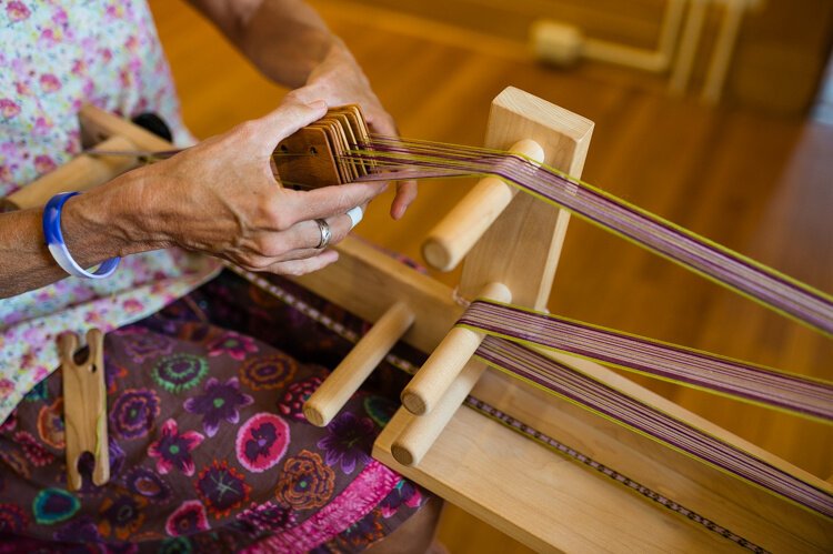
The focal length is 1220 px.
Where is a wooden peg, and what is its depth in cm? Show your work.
Position in the image: (84, 406)
Edge pixels: (80, 487), (87, 333)
Size in pixels = √((87 − 80)² + (487 − 333)²) = 154 px
Actual size ≈ 13.1 cm
Distance from the camera = focal length × actual size / size in pixels = 1220 × 13.1 / 154 = 103.8 cm
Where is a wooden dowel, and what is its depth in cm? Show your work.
Position in the image: (447, 361)
Edge pixels: (409, 411), (503, 285)
Size in pixels = √((503 − 409)² + (411 − 285)²) = 157 px
Actual size ≈ 11.5 cm
Distance from the camera = focal length × actual size / size in pixels = 1220 × 11.5 / 157 = 89.4 cm
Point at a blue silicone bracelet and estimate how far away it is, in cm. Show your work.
Position in the image: (61, 245)
Edge pixels: (44, 207), (93, 278)
Size in pixels = √((93 − 44)² + (278 − 207)²) = 86 px
Actual size ≈ 6.7 cm
Distance from the camera = focal length × actual size / size in pixels = 1220 × 6.7 / 86 = 95.0 cm
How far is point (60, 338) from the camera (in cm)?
106.5
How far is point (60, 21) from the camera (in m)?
1.103
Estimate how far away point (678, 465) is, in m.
0.951
